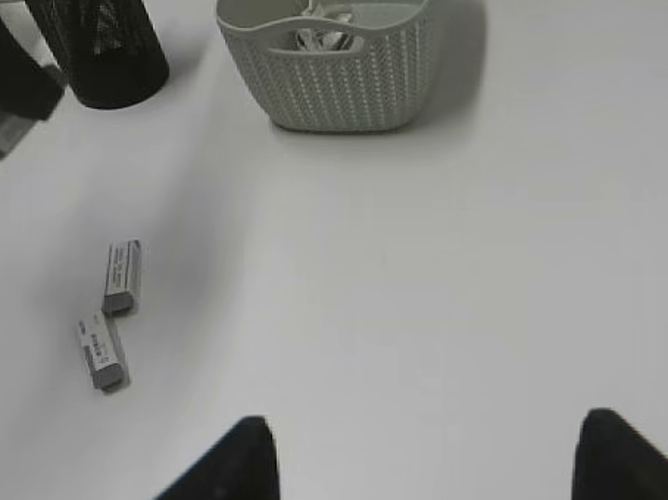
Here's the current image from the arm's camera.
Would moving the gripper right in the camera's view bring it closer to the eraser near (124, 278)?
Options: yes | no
no
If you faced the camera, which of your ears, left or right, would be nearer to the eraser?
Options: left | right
right
